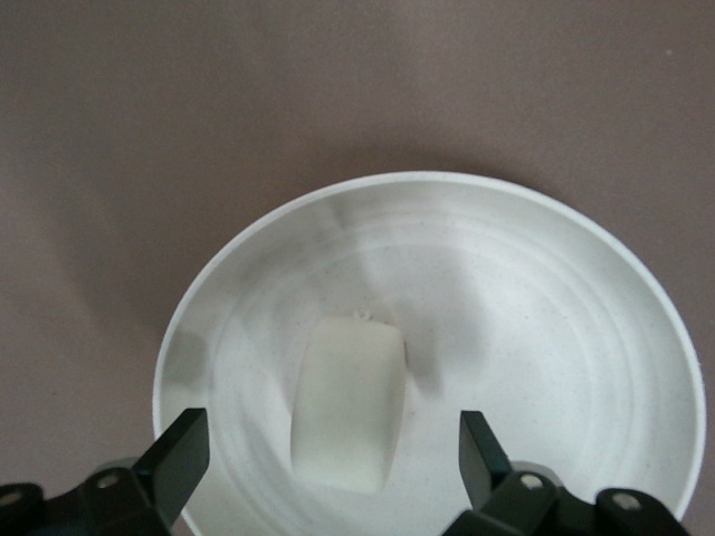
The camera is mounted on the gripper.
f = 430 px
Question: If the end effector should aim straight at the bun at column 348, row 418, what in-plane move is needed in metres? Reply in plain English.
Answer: The gripper is lined up with the bun at column 348, row 418 once it moves 0.006 m right and 0.014 m up.

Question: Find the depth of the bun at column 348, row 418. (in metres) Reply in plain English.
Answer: The camera is separated from the bun at column 348, row 418 by 0.147 m.

